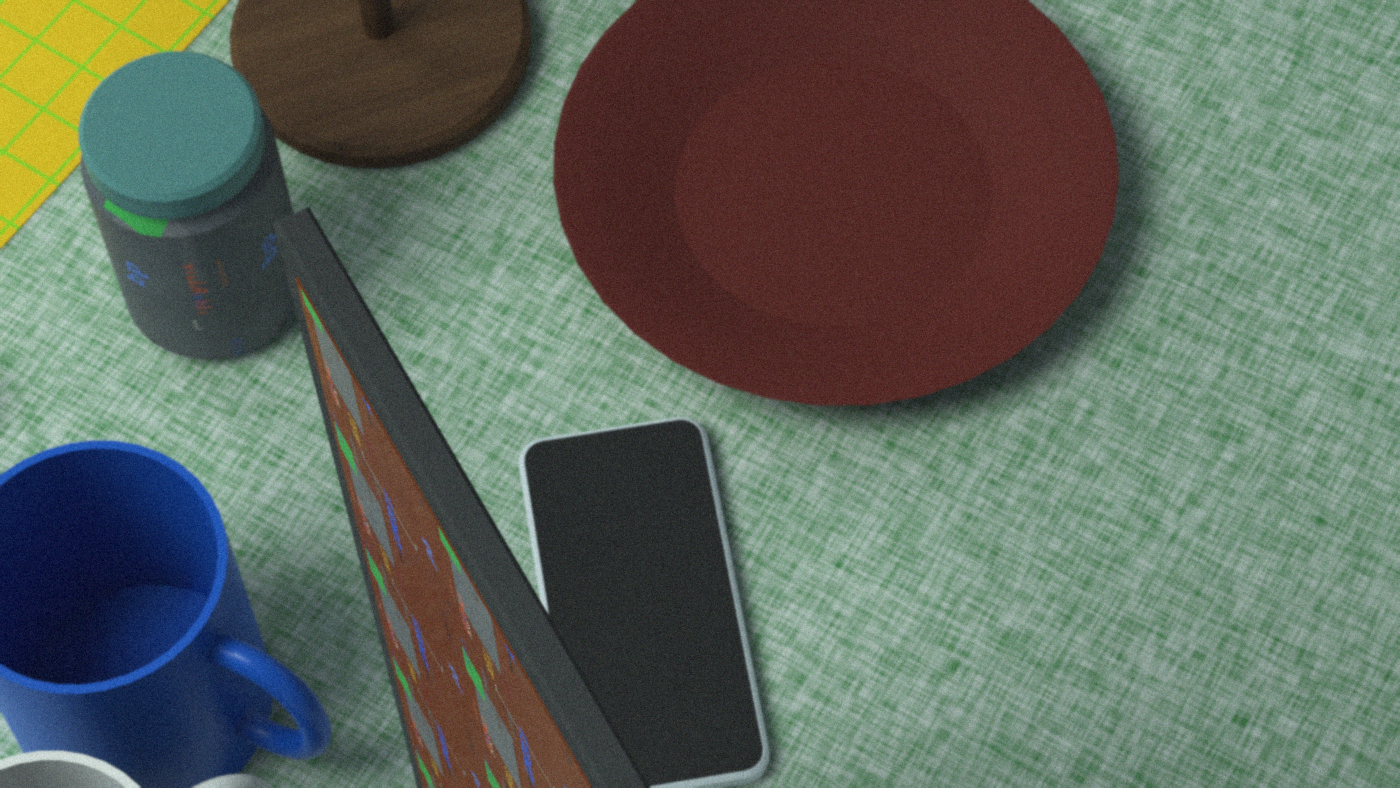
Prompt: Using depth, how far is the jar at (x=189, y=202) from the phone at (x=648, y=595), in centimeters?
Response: The 3D distance between the jar at (x=189, y=202) and the phone at (x=648, y=595) comes to 20.6 cm.

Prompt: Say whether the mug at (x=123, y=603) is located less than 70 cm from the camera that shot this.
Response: No.

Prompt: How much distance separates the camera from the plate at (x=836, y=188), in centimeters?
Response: The plate at (x=836, y=188) sits 112.0 cm from the camera.

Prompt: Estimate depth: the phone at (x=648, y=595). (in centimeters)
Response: The estimated depth of the phone at (x=648, y=595) from the camera is 103.3 cm.

